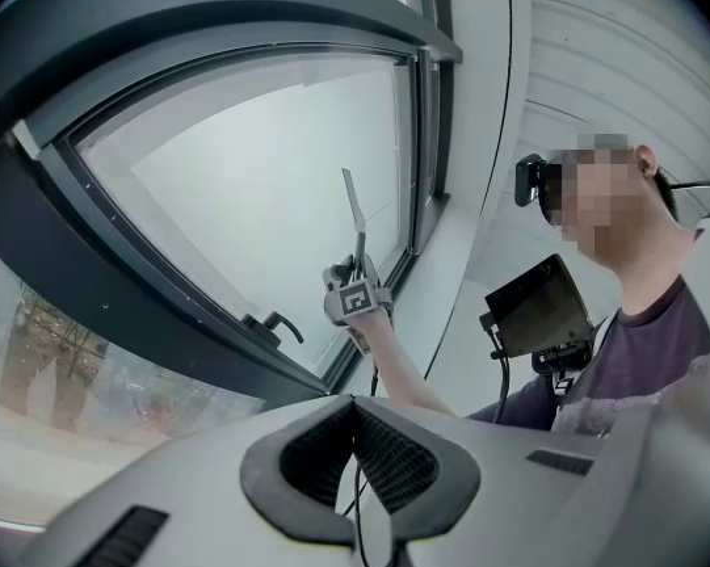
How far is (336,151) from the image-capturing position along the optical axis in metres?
0.425

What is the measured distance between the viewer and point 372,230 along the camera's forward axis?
71.3 cm

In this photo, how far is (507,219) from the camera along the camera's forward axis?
141.3 cm

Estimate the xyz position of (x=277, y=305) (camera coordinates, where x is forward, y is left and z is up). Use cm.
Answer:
(43.8, 17.9, -4.9)

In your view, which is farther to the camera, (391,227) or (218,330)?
(391,227)

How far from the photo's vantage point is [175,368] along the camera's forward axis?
0.187 m

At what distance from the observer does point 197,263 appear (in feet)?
0.822

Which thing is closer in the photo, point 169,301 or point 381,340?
point 169,301

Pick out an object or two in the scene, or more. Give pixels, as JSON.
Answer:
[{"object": "window handle", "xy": [267, 326]}]

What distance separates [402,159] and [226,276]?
0.683 metres

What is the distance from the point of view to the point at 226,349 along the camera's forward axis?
0.254 m

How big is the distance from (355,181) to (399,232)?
463mm

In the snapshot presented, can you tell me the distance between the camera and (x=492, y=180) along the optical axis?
1.130 meters

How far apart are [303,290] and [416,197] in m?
0.574

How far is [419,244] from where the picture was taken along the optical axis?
0.939 m

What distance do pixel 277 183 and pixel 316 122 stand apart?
0.156m

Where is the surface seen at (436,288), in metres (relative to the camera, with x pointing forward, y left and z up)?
(0.913, -0.390, -0.018)
